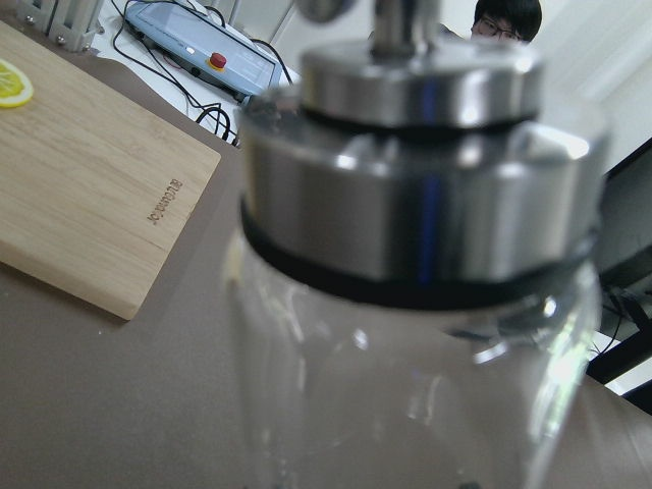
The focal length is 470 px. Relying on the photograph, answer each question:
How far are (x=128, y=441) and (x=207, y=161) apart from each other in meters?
0.290

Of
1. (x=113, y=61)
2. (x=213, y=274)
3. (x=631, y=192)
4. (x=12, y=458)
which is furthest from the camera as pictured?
(x=631, y=192)

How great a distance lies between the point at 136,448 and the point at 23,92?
302 mm

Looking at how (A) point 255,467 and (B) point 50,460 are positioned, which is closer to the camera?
(B) point 50,460

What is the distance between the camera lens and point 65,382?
28.1 centimetres

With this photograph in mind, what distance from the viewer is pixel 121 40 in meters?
0.790

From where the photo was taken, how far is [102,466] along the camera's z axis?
26.3cm

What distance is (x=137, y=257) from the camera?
0.352m

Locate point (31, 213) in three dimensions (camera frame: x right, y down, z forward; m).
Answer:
(-0.204, -0.020, 0.324)

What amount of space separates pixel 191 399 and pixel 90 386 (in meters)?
0.065

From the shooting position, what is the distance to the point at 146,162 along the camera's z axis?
0.430m

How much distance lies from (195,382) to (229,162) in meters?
0.285

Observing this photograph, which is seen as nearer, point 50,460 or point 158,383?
point 50,460

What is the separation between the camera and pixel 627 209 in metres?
0.630

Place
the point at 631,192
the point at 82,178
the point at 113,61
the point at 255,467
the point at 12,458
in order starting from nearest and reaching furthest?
the point at 12,458 → the point at 255,467 → the point at 82,178 → the point at 113,61 → the point at 631,192

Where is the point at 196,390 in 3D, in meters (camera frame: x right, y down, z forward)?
(-0.091, 0.103, 0.328)

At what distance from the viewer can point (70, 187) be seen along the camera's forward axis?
359mm

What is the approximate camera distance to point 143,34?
821 millimetres

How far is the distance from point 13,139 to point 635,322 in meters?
0.859

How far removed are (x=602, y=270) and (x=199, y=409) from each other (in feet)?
2.041

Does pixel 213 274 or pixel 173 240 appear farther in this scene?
pixel 213 274

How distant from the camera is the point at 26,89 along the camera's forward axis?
1.286ft

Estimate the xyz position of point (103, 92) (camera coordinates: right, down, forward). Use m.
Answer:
(-0.220, -0.148, 0.463)
